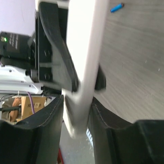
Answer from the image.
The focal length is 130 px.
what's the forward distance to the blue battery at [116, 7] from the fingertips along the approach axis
0.295 meters.
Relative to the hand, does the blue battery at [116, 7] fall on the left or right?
Right.
